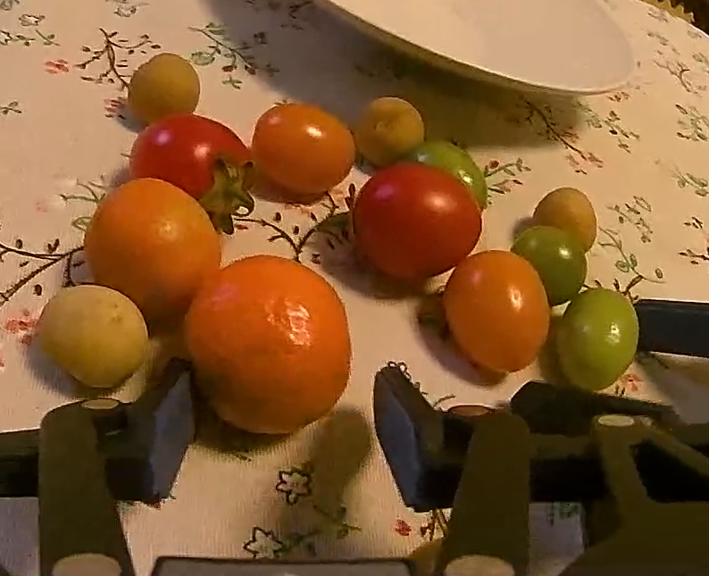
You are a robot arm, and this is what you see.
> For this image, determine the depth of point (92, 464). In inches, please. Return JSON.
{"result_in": 3.3}
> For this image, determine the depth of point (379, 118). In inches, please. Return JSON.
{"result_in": 9.4}
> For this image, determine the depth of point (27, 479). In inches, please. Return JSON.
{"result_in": 3.4}
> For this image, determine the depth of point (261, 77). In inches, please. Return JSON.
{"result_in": 10.5}
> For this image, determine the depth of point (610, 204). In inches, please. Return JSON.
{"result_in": 11.0}
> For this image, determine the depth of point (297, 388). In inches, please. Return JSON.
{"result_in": 5.6}
